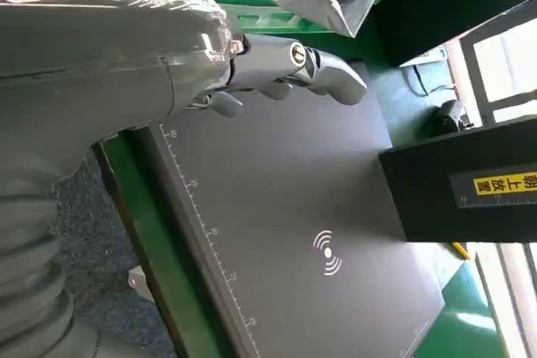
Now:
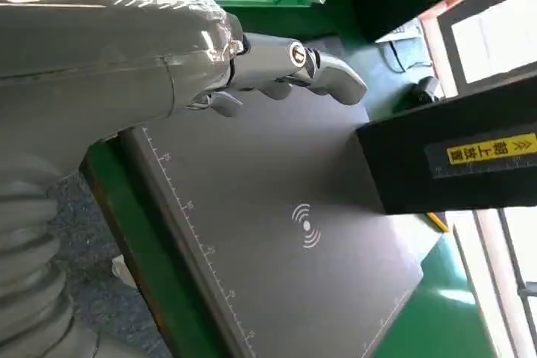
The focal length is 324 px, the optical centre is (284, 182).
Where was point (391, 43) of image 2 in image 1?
[415, 66]
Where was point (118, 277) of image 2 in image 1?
[134, 289]
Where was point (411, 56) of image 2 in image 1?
[434, 79]
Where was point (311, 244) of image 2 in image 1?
[332, 272]
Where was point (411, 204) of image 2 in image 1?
[434, 233]
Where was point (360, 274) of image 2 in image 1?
[380, 303]
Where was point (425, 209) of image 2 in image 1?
[449, 239]
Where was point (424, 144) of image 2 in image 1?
[450, 172]
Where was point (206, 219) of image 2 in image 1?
[230, 246]
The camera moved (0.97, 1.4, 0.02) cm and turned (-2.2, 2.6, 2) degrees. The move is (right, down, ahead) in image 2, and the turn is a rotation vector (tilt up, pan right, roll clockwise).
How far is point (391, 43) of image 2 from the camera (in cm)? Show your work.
In image 1: (415, 66)
Lens distortion: small
With the camera's turn undone = (415, 66) rotated by (2.2, -2.6, -2) degrees = (396, 50)
Shift in y = 50 - 43 = 7 px, too small to triangulate
Depth by eye ~ 61.7 cm
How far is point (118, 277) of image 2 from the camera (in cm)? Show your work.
In image 1: (134, 289)
Lens distortion: small
With the camera's turn undone = (134, 289) rotated by (2.2, -2.6, -2) degrees = (121, 283)
Shift in y = 283 - 277 = 6 px, too small to triangulate
Depth by eye ~ 86.1 cm
